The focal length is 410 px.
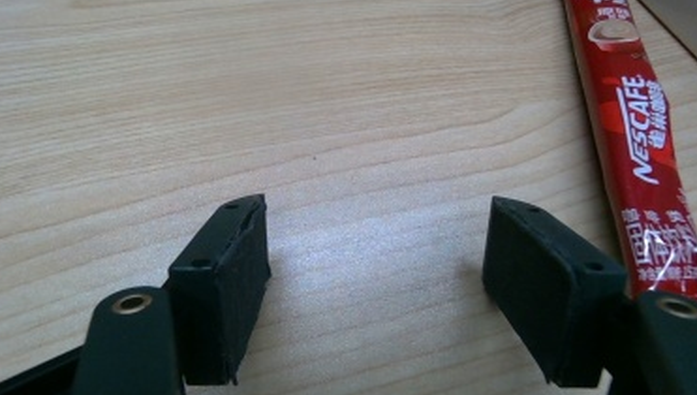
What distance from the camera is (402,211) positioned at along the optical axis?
0.120 meters

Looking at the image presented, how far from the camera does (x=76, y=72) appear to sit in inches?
5.66

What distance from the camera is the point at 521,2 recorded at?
0.569ft

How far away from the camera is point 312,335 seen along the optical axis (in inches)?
3.95

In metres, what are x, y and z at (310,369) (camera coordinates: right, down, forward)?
(-0.009, 0.041, 0.096)

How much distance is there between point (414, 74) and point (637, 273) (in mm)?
93

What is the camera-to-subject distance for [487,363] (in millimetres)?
99

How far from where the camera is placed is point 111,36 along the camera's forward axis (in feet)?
0.505

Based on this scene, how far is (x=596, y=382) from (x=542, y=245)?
24 mm

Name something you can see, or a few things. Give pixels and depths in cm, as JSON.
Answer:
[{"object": "loose red Nescafe stick", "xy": [639, 136], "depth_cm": 12.1}]

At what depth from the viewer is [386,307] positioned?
10.5 centimetres

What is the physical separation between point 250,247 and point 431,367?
0.174 ft

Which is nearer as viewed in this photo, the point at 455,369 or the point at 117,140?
the point at 455,369

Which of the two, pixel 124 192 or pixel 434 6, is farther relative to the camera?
pixel 434 6

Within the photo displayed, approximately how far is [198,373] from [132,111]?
3.99 inches

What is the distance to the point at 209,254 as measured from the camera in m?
0.068

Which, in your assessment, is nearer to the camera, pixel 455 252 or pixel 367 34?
pixel 455 252

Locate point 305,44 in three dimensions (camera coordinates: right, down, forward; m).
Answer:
(-0.017, -0.058, 0.155)
